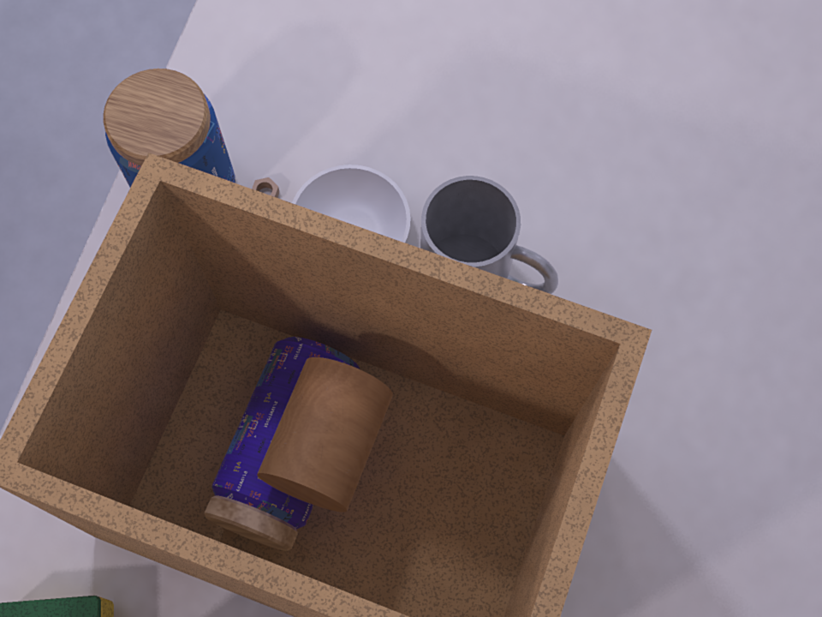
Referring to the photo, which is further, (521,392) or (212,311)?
(212,311)

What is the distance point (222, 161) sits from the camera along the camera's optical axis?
2.615ft

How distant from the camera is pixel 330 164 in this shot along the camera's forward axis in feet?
2.839

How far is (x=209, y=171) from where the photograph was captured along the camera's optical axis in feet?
2.562

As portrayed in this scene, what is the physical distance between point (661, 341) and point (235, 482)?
33.3 centimetres

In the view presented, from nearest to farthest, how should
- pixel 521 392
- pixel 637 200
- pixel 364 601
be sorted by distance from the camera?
1. pixel 364 601
2. pixel 521 392
3. pixel 637 200

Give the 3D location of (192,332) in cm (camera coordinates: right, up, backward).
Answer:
(-15.5, -1.7, -77.1)

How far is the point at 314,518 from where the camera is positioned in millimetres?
768

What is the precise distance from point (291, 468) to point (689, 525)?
0.978 ft

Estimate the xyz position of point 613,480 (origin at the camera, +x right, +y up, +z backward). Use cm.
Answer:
(14.6, -12.3, -78.1)

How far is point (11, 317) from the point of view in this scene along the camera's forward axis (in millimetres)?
1681

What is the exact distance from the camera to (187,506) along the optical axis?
77.0 cm

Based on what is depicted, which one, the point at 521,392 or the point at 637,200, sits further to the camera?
the point at 637,200

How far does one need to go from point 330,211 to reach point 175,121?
0.152 meters

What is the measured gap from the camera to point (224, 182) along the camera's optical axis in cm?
61.6

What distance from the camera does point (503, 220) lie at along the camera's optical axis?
0.783 metres

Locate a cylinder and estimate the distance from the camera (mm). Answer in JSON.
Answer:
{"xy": [326, 434], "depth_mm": 665}

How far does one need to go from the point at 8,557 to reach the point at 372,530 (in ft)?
0.835
